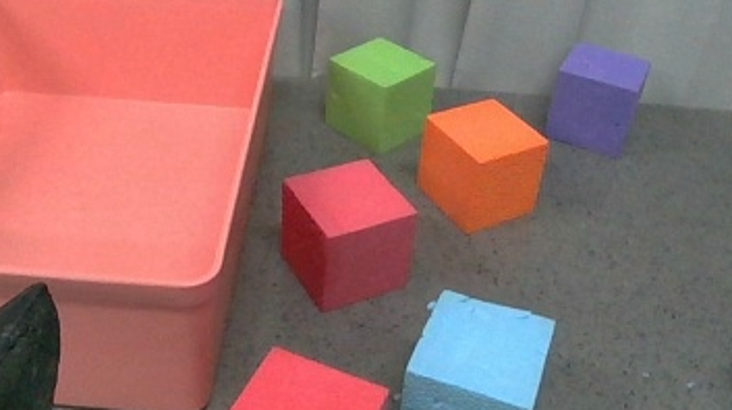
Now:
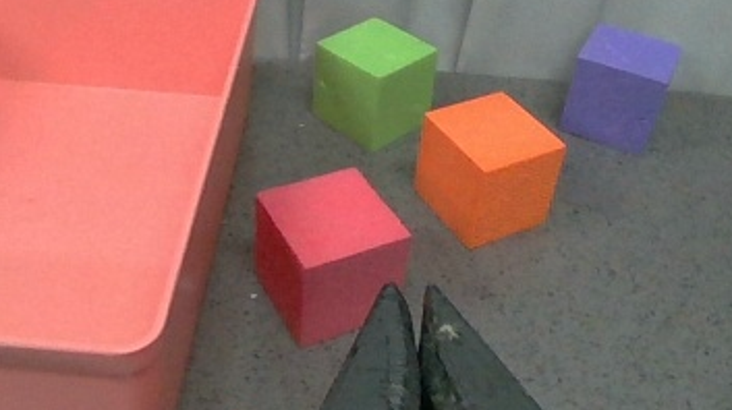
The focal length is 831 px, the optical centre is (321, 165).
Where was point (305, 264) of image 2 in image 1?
[328, 233]
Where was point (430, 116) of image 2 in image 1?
[431, 119]
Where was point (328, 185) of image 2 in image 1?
[345, 172]
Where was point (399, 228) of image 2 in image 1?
[408, 207]
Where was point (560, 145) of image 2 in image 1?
[546, 142]
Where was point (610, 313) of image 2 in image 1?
[590, 285]
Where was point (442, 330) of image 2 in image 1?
on the gripper
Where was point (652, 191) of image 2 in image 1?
[627, 187]
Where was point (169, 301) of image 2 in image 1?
[223, 249]
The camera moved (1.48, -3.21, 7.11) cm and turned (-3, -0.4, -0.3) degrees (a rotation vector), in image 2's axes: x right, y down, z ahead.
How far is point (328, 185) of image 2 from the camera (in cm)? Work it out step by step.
Same point in image 1: (345, 172)
Lens distortion: small
Corrected for the turn = (345, 172) rotated by (3, 0.4, 0.3) degrees = (351, 129)
Disparity in y = 129 - 185 = -56 px
Pixels from centre = 129 - 165 = -36 px
Depth = (focal length * move down - pixels from centre * move ahead) / disparity = (831 * (-3.21) - (-36) * 7.11) / (-56) = (-2667.51 - (-255.96)) / (-56) = -2411.55 / (-56) = 43.1 cm
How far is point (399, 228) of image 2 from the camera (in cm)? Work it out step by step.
Same point in image 1: (408, 207)
Lens distortion: small
Corrected for the turn = (408, 207) rotated by (3, 0.4, 0.3) degrees = (414, 164)
Disparity in y = 164 - 228 = -64 px
Pixels from centre = 164 - 165 = -1 px
Depth = (focal length * move down - pixels from centre * move ahead) / disparity = (831 * (-3.21) - (-1) * 7.11) / (-64) = (-2667.51 - (-7.11)) / (-64) = -2660.4 / (-64) = 41.6 cm
